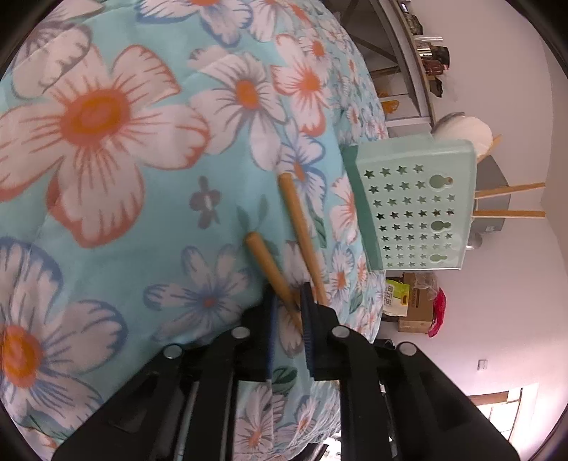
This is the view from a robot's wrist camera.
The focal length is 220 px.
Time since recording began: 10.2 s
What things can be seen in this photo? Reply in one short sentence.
There is a flower-patterned cloth with wooden sticks on it, a plastic basket with cut-out holes, and a dark gripper.
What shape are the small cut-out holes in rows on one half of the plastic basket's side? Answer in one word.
Stars
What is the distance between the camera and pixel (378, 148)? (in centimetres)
It's 19 cm away.
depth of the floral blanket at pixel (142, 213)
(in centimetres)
The depth is 5 cm.
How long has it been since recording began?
10.2 seconds
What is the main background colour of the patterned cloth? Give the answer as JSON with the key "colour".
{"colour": "light blue"}
